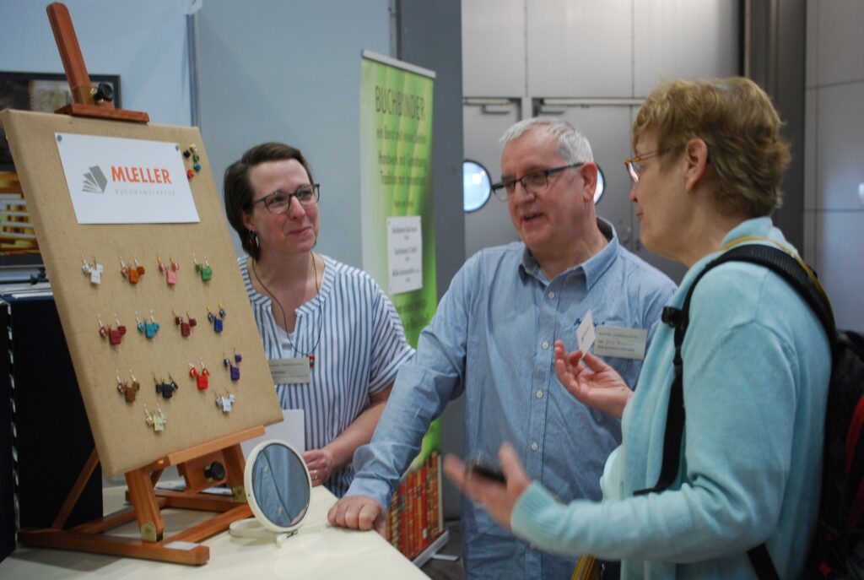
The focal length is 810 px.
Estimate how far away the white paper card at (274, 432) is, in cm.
212.9
